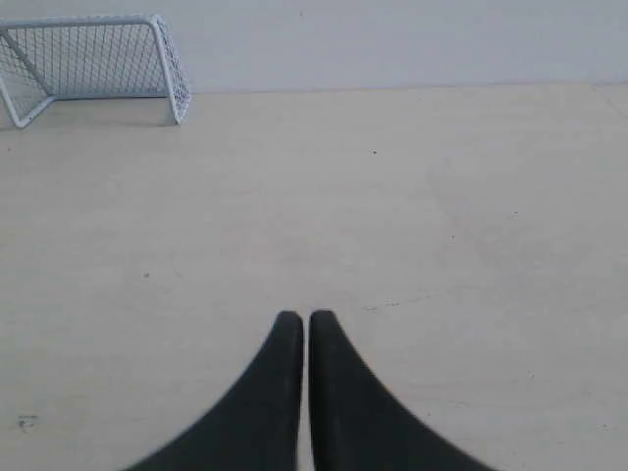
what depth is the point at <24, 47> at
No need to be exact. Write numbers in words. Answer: Fifty-nine centimetres.
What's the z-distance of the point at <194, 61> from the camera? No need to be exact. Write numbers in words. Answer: Sixty-four centimetres.
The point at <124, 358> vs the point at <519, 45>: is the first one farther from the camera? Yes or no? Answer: No.
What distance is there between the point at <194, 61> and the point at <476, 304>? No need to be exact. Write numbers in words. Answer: Forty-eight centimetres.
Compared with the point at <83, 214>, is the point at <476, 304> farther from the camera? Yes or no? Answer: No.
